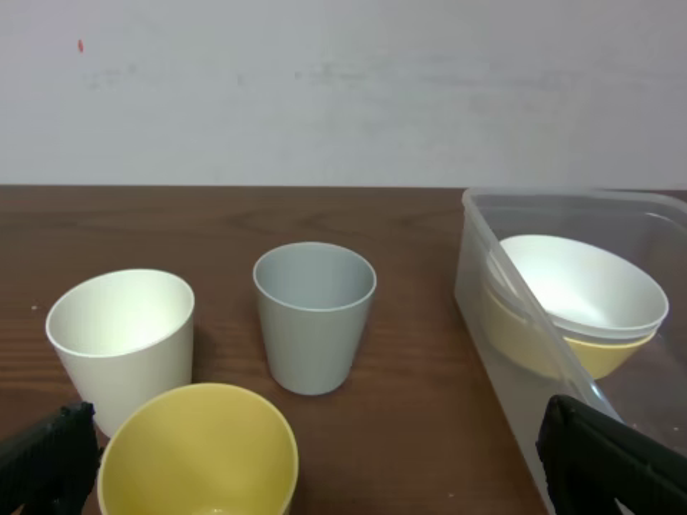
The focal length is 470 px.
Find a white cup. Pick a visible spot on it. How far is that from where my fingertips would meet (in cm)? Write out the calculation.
Where the fingertips would meet: pixel (305, 423), depth: about 9.5 cm
White cup: pixel (314, 278), depth: about 32.8 cm
Forward = object depth - fingertip depth = 32.8 - 9.5 = 23.3 cm
Right of the fingertips: about 0.4 cm
Down from the fingertips: about -2.0 cm
Total distance = sqrt(forward^2 + right^2 + down^2) = sqrt(23.3^2 + 0.4^2 + (-2.0)^2) = 23.4 cm
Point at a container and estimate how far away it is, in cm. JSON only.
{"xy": [683, 392], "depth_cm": 32.8}
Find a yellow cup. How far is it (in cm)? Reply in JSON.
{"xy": [199, 457], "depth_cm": 22.6}
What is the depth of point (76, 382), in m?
0.247
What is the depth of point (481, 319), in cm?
33.3
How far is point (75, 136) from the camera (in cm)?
55.2
